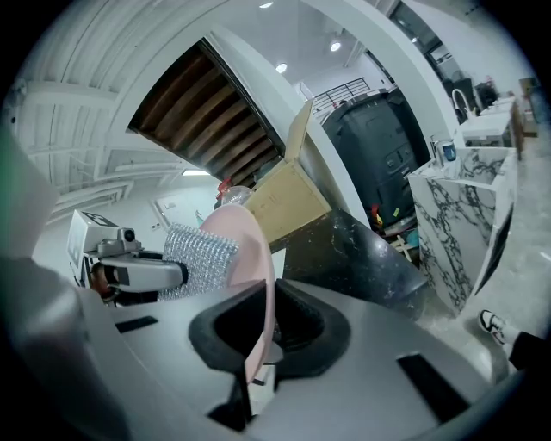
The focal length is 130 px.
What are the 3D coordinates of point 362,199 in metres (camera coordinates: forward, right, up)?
(0.867, 0.642, 0.132)

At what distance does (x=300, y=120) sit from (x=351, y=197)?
21.80 inches

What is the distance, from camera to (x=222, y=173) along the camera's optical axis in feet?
7.964

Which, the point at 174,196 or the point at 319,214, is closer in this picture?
the point at 319,214

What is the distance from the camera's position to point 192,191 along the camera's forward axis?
10.609 feet

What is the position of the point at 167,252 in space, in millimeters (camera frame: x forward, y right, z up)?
(116, -122, -40)

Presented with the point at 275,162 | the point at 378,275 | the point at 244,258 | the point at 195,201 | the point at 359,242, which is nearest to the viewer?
the point at 244,258

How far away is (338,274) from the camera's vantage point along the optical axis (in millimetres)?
262

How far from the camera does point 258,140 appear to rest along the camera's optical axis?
2.084 m

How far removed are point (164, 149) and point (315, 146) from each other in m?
2.444

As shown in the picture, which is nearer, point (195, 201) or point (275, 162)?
point (275, 162)

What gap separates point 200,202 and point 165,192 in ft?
3.248

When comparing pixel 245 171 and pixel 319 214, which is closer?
pixel 319 214

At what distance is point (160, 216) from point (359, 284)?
317.6cm

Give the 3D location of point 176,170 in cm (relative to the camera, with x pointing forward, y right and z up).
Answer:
(236.9, -221.7, 101.9)

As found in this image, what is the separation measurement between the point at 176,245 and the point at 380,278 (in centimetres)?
31.8

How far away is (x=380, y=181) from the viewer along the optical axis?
2.428 ft

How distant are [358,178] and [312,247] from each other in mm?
720

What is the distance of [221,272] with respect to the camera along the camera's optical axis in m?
0.119

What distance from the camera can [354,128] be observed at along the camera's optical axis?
0.682 meters

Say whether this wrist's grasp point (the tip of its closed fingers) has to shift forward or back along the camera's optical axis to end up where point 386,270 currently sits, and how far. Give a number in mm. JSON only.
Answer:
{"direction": "forward", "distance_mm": 84}

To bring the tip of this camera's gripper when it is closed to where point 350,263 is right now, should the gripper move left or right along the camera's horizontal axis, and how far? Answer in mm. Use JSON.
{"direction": "right", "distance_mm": 176}

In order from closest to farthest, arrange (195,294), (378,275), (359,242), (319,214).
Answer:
(195,294) → (378,275) → (359,242) → (319,214)

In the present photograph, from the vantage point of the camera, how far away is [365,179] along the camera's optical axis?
2.617 ft

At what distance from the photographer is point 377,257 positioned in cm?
22.9

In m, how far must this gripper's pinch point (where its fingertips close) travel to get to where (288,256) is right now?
0.379

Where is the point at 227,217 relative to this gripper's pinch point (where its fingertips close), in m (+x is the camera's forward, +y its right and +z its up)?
(0.078, -0.066, 0.052)
